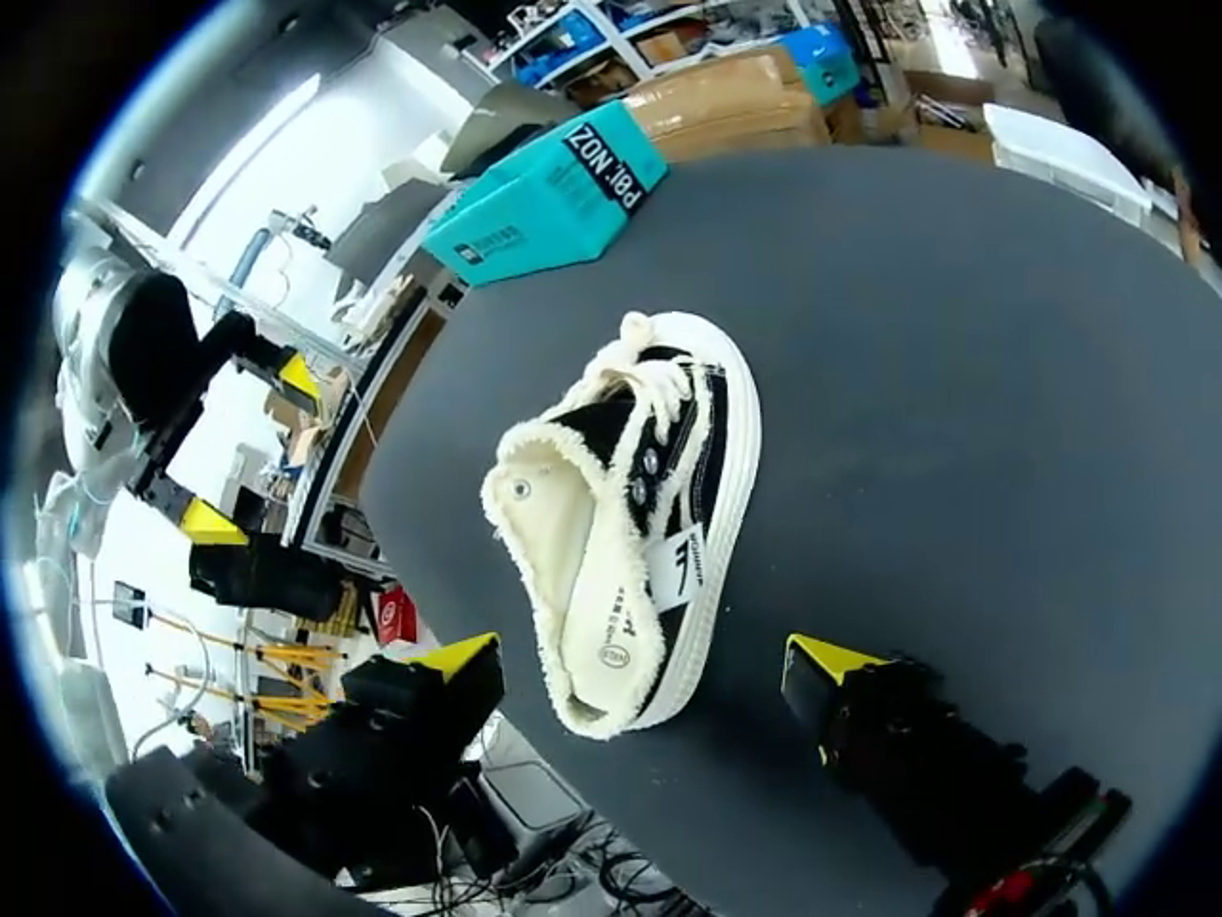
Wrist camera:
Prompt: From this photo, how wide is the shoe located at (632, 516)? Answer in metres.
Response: 0.141m

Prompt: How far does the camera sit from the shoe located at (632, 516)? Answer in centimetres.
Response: 16.1cm

